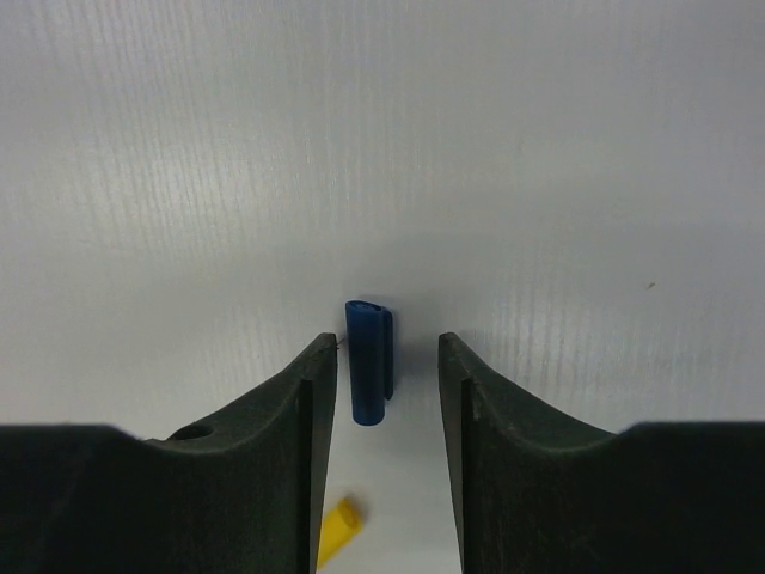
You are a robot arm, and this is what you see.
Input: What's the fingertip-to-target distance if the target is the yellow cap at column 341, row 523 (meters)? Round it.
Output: Approx. 0.07 m
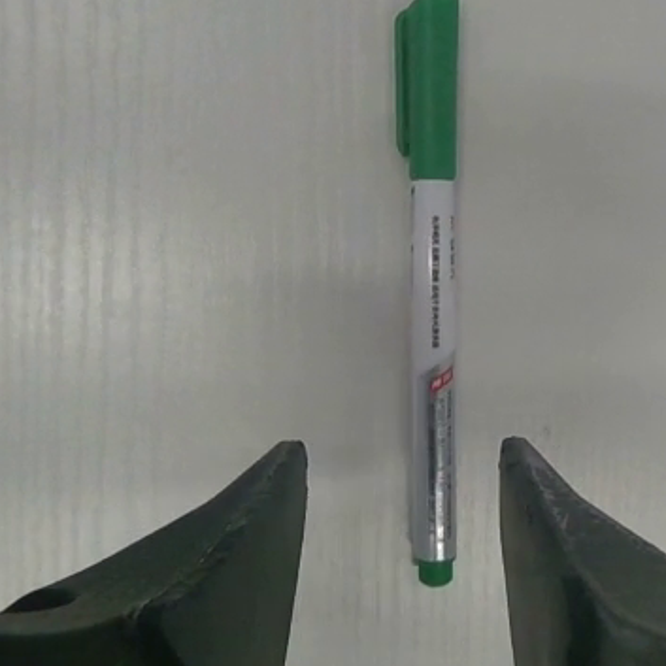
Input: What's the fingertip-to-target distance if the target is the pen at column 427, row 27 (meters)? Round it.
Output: Approx. 0.09 m
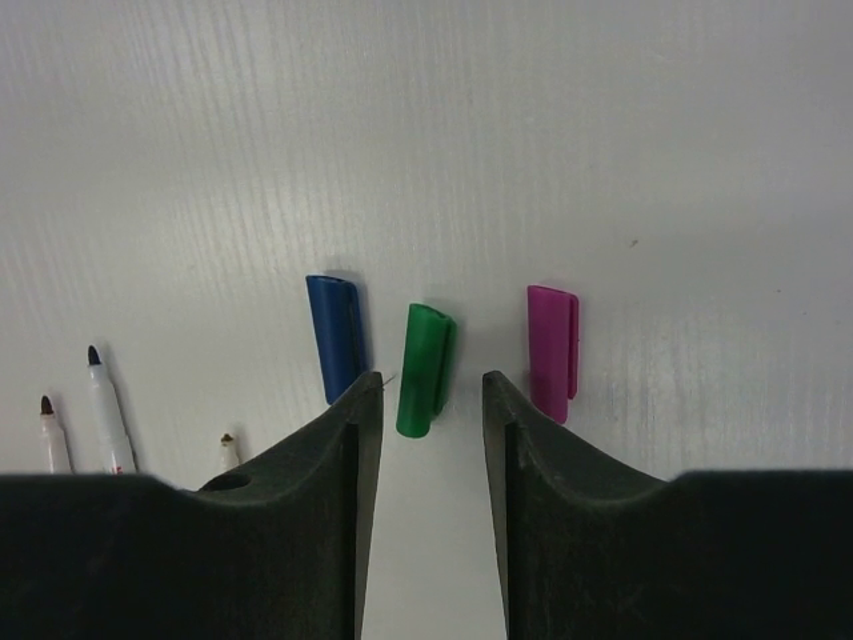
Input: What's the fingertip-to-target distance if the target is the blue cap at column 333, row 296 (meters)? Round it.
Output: Approx. 0.04 m
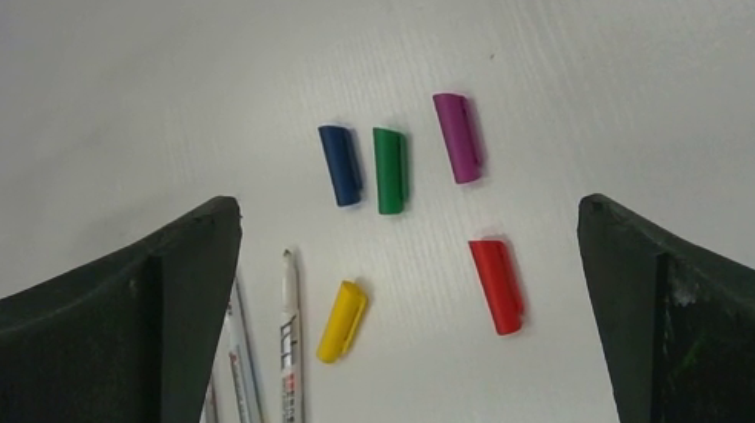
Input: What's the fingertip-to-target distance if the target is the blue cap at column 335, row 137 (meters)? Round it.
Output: Approx. 0.16 m
